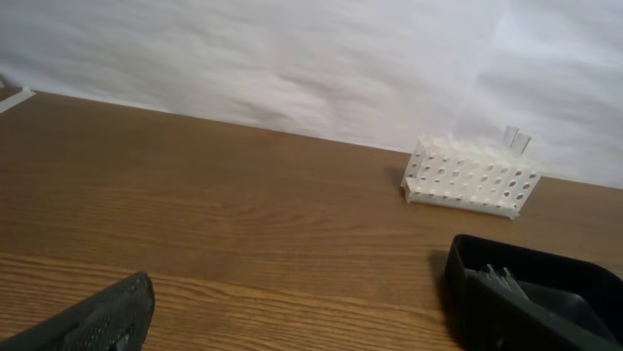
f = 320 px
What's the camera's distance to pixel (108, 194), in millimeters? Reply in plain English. From the lens, pixel (108, 194) is about 387 mm away.
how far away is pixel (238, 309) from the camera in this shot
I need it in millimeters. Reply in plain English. Pixel (238, 309) sits 281 mm from the camera.
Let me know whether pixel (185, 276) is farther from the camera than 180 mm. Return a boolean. True
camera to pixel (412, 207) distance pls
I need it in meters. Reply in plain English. The distance between the lens and pixel (412, 207) is 0.476 m.
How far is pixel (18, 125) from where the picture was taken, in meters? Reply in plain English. Along the camera's viewing axis, pixel (18, 125) is 0.493 m out.
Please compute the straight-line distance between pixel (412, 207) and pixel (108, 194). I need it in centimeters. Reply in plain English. Measured in 3D, the distance from pixel (412, 207) to pixel (108, 194) is 41.5 cm.
